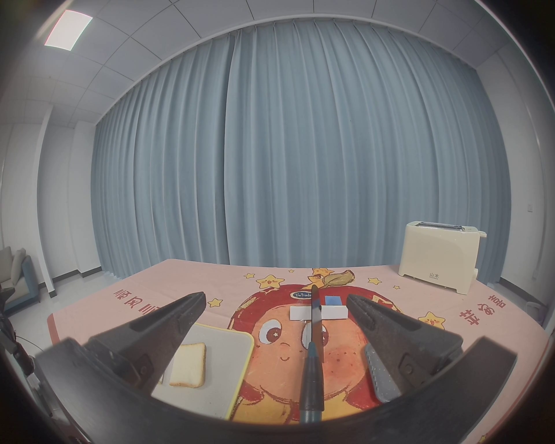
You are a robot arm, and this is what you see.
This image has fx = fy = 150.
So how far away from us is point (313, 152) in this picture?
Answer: ~0.895 m
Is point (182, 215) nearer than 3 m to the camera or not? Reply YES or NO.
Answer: YES
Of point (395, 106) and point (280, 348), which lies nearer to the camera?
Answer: Point (280, 348)
